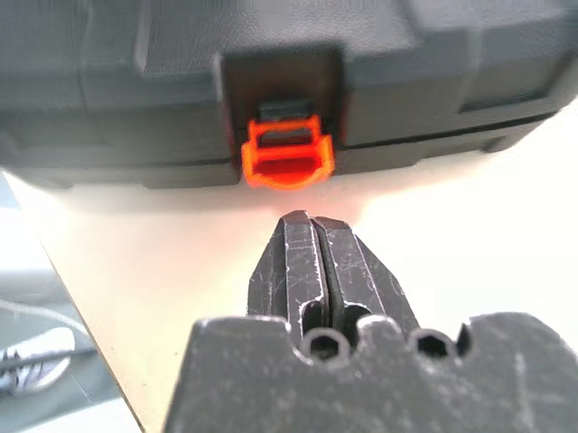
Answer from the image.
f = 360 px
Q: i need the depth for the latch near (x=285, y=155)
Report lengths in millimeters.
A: Around 115 millimeters
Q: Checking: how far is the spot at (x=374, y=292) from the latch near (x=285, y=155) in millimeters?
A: Around 63 millimeters
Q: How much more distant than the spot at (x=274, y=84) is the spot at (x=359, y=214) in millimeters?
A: Around 38 millimeters
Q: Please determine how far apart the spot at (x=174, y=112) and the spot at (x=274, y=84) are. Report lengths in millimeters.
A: Around 30 millimeters
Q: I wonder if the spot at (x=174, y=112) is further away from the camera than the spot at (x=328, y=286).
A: Yes
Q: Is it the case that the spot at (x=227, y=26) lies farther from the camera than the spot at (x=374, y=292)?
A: Yes
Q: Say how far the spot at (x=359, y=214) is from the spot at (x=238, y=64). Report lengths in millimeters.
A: Around 74 millimeters
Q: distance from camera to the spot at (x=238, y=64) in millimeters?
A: Around 100 millimeters
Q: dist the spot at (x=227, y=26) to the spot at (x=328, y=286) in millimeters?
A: Around 79 millimeters
